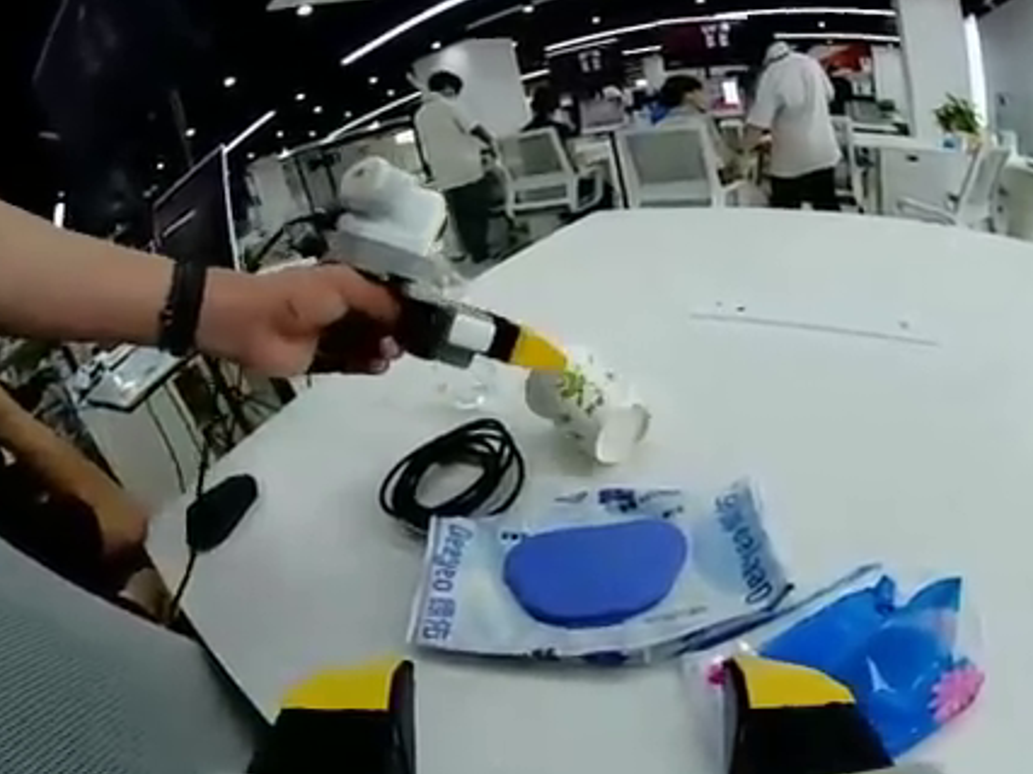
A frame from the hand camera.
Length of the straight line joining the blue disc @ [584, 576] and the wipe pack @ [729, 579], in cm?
8.2cm

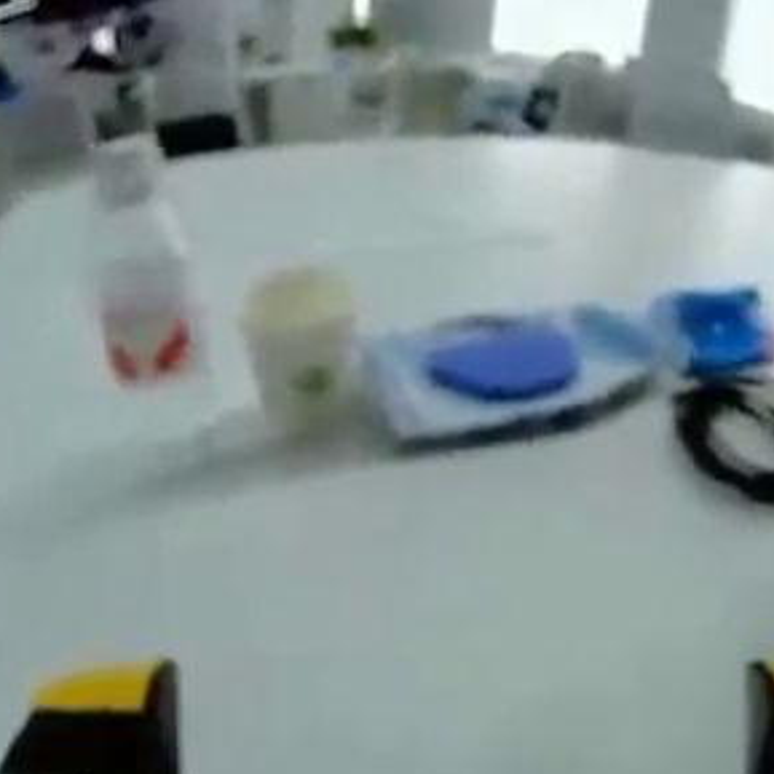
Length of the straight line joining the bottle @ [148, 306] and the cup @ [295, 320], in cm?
7.5cm

